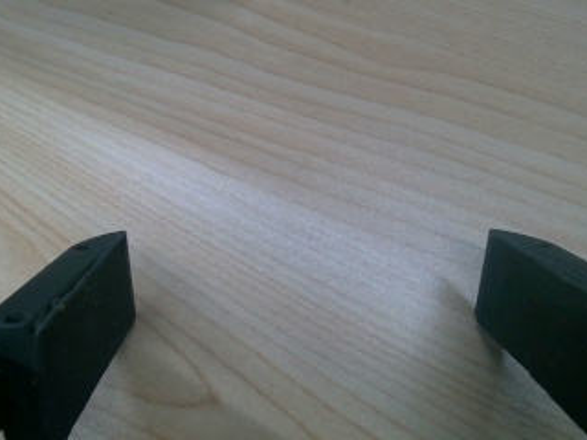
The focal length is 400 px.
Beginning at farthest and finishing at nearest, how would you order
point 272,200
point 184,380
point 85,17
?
1. point 85,17
2. point 272,200
3. point 184,380

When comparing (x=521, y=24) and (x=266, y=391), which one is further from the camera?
(x=521, y=24)

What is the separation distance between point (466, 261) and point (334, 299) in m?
0.04

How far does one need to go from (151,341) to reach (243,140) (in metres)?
0.07

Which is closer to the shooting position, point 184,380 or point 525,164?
point 184,380

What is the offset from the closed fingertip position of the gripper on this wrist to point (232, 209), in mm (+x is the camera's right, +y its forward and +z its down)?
(-20, 11, -10)

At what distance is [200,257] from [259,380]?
0.04m

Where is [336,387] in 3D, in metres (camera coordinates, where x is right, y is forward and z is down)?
(0.011, 0.100, 0.042)

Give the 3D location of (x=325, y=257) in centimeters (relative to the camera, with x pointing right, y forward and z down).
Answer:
(0.9, 11.7, 1.1)

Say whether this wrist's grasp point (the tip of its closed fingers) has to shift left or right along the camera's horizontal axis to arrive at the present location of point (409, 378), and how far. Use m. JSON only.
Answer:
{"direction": "right", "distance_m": 0.028}

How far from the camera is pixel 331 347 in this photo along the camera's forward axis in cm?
10.5

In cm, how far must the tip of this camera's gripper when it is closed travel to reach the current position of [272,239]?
1.0

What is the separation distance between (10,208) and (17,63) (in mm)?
69

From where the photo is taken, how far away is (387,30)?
16.7 cm

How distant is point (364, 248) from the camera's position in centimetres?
11.9

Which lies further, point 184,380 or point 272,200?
point 272,200

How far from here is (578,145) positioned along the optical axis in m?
0.14

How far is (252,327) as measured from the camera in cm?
10.6

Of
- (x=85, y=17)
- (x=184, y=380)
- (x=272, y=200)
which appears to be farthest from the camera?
(x=85, y=17)

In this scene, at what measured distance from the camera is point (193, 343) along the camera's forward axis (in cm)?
10.3

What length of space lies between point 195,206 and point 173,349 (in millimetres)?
44

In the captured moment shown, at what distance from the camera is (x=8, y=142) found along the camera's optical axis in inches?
5.18

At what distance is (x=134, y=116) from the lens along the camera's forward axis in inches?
5.50

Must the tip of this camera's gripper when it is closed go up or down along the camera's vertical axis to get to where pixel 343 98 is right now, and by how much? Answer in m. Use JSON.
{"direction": "up", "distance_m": 0.052}

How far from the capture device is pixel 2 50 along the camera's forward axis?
0.15 meters

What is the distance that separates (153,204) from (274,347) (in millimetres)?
58

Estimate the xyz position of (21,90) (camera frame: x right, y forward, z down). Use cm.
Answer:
(-10.3, 14.3, -4.9)
